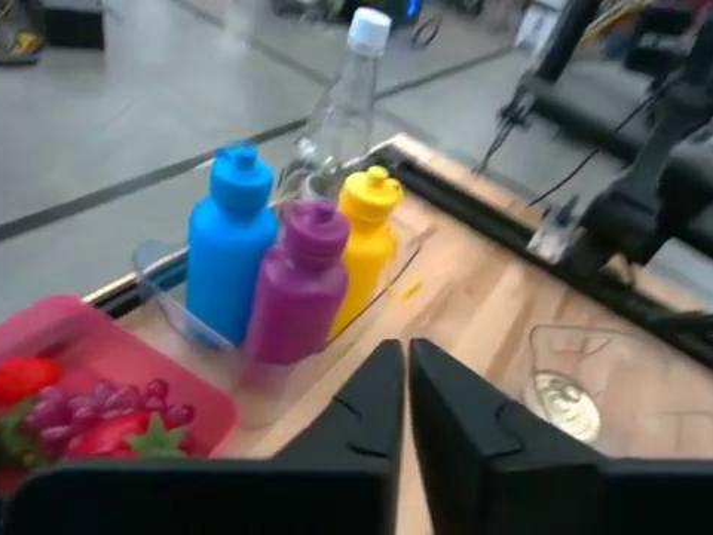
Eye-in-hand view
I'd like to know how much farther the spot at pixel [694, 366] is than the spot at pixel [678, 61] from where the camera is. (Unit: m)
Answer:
0.206
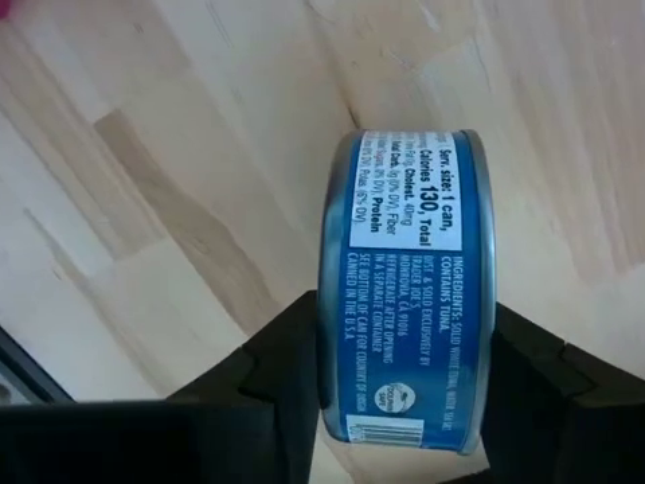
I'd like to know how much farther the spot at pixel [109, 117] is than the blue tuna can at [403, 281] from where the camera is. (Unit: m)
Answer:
0.079
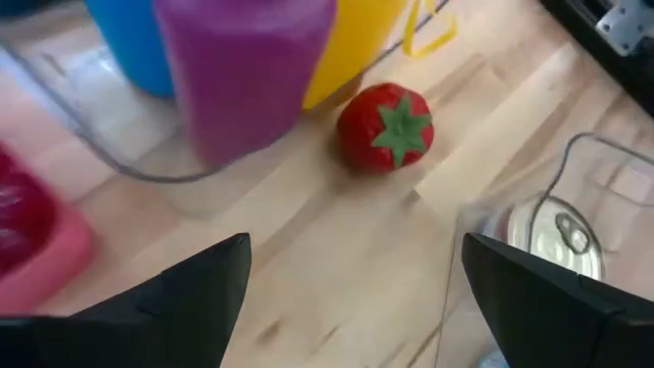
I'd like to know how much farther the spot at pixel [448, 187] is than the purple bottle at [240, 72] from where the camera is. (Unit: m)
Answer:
0.154
